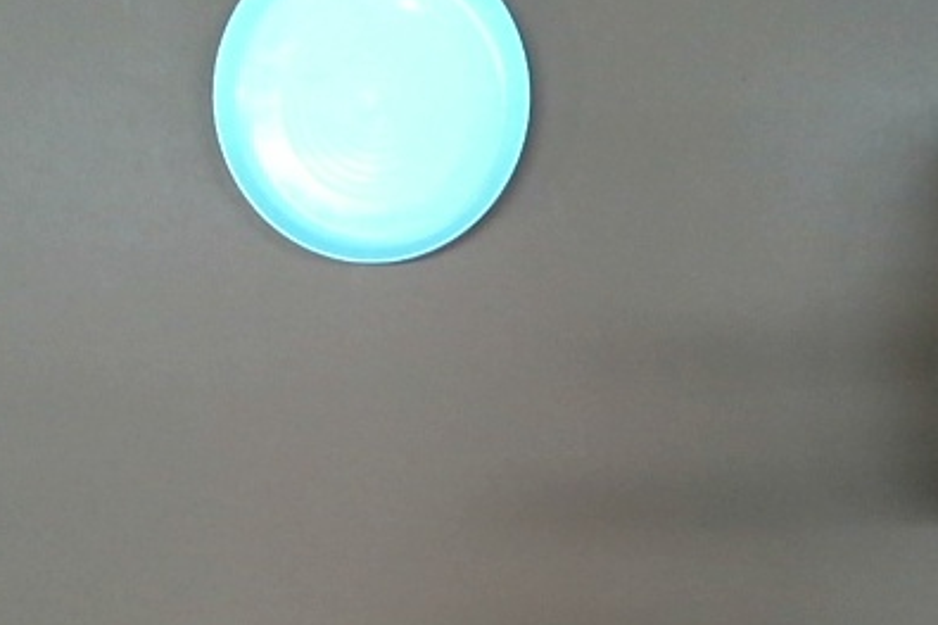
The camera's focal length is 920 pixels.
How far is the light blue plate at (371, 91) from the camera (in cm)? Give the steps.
Actual span ≈ 18.7 cm
Edge pixels: (212, 95), (530, 95)
Span in the image = 530 - 212 = 318 px
Distance = focal length * actual span / span in the image = 920 * 18.7 / 318 = 54.1 cm
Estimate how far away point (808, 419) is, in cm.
58.4
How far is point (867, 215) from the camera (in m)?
0.56
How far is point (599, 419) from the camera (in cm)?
58.9
